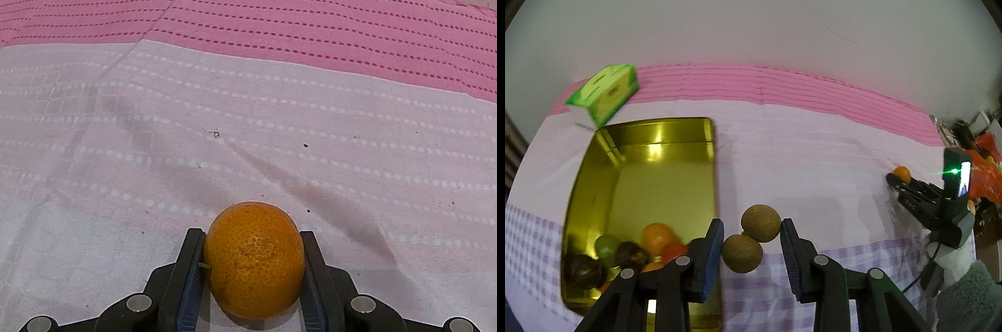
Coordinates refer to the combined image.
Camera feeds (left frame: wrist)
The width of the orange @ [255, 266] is 3.1 cm.
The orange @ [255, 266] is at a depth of 9.1 cm.
